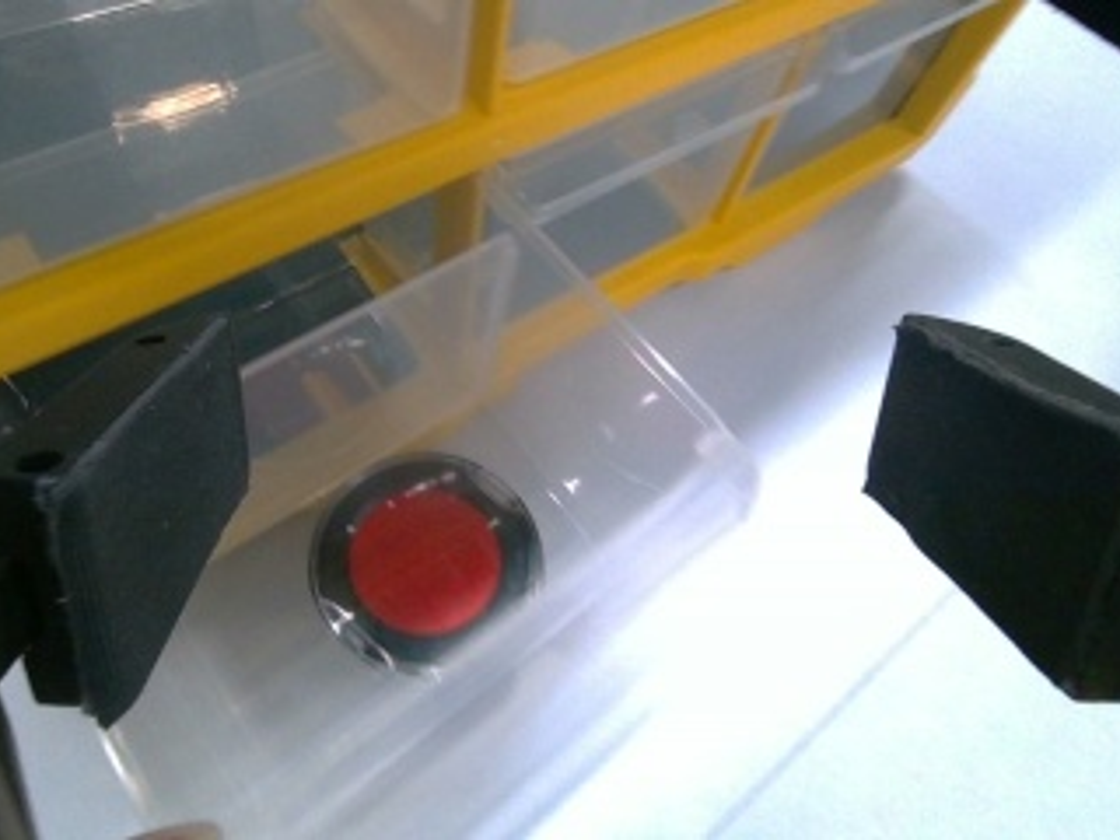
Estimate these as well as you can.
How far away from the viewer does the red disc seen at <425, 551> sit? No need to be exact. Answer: Its depth is about 20 cm.
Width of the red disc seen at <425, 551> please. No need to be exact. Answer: It measures about 4 cm.
